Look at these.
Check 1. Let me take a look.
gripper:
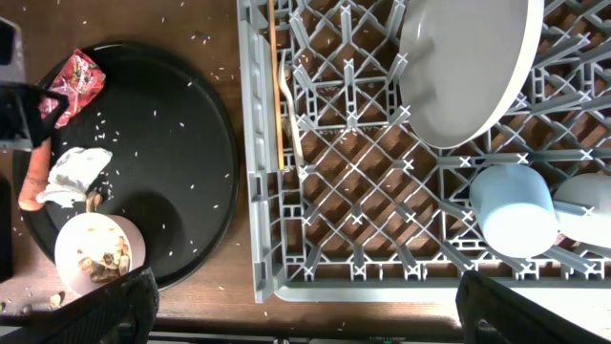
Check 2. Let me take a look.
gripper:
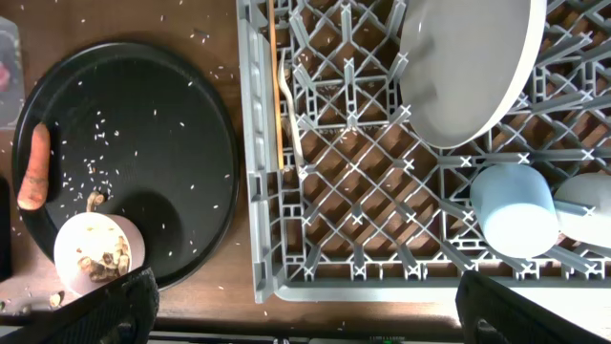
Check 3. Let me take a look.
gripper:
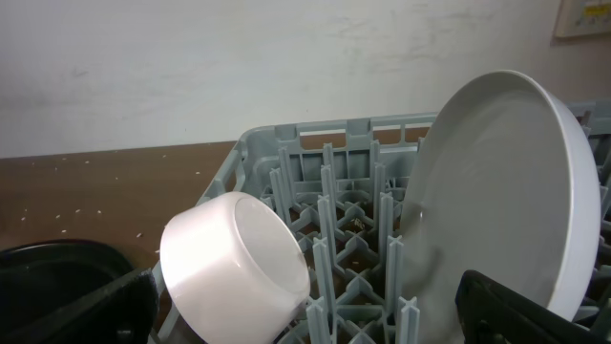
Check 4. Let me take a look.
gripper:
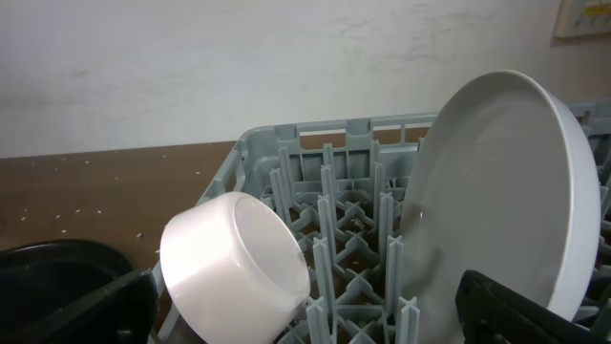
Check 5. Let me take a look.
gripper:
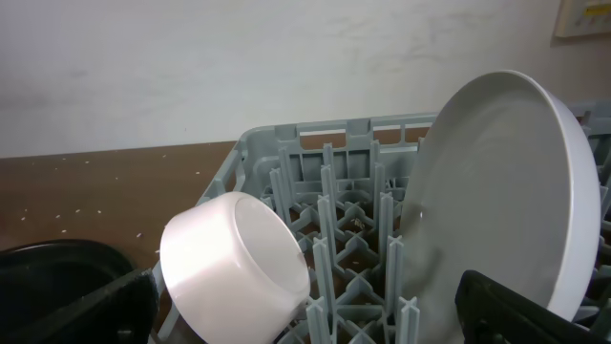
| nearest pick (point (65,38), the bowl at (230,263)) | The bowl at (230,263) |
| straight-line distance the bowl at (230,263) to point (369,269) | 6.0 inches |
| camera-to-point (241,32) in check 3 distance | 22.1 inches |
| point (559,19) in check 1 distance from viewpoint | 14.2 inches |
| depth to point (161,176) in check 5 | 22.2 inches |
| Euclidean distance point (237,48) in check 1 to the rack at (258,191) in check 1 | 8.6 inches |
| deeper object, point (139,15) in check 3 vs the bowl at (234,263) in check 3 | Point (139,15) in check 3 |
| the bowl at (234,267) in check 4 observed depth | 7.4 inches |
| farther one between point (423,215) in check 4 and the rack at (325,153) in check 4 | The rack at (325,153) in check 4 |
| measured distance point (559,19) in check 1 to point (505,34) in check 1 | 8.7 inches |
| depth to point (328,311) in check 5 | 10.3 inches |
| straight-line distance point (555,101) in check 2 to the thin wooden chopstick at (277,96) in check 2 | 12.1 inches |
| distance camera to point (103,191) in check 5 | 21.4 inches |
